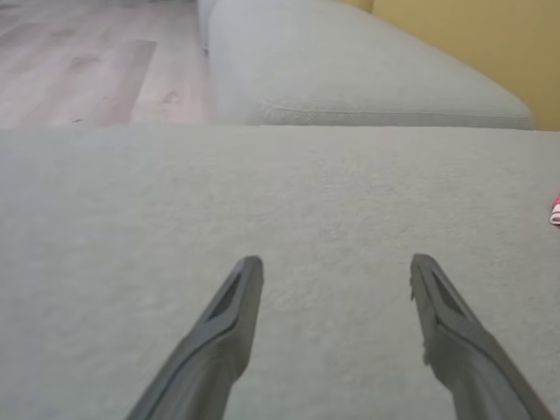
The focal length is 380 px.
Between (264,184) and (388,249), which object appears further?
(264,184)

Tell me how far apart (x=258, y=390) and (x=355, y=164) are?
206 mm

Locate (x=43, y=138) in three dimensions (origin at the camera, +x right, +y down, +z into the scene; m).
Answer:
(-0.190, -0.058, 0.336)

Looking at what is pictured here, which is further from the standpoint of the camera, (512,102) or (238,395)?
(512,102)

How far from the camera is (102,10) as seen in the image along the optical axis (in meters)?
2.724

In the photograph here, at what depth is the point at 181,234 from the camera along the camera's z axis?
228mm

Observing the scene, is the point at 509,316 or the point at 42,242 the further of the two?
the point at 42,242

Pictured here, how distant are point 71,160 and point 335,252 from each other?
0.212 m

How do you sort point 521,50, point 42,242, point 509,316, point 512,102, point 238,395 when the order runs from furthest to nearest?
1. point 521,50
2. point 512,102
3. point 42,242
4. point 509,316
5. point 238,395

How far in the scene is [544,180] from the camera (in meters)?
0.306

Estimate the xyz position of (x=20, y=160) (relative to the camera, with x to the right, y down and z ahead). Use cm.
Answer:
(-18.7, -3.5, 30.1)

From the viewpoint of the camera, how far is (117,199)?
25.7 cm

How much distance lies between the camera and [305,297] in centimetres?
19.0

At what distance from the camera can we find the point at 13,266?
205 mm

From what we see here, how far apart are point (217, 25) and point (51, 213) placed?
104.0cm

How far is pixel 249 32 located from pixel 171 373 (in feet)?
2.911

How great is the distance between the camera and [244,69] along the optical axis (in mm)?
681

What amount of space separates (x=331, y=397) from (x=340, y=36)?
0.818 meters

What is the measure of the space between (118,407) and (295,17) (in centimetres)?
100.1

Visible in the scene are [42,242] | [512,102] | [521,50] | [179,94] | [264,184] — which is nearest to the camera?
[42,242]

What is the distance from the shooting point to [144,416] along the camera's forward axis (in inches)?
2.44

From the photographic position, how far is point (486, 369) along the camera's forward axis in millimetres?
64

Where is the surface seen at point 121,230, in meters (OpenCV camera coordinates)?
(-0.089, 0.012, 0.230)
